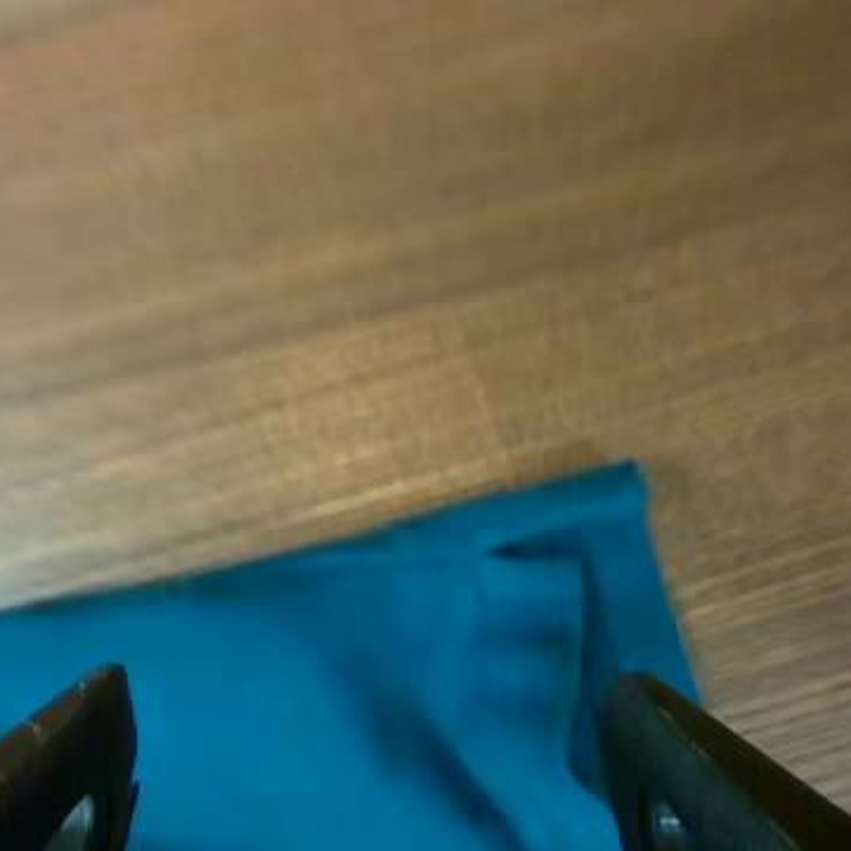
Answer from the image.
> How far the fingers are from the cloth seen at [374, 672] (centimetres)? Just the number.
9.9
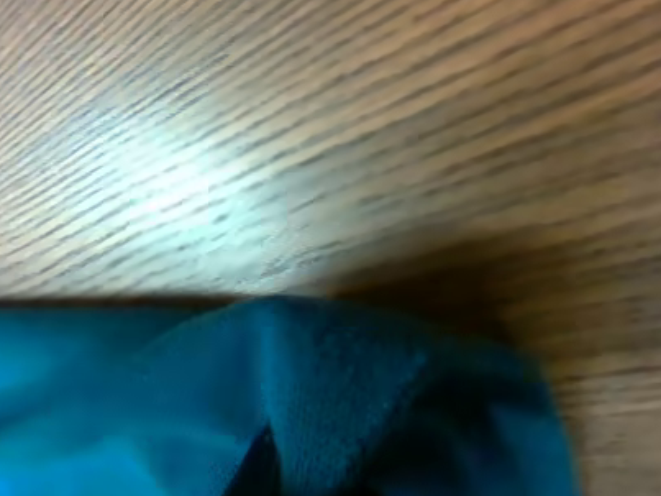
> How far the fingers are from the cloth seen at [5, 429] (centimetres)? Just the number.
14.5
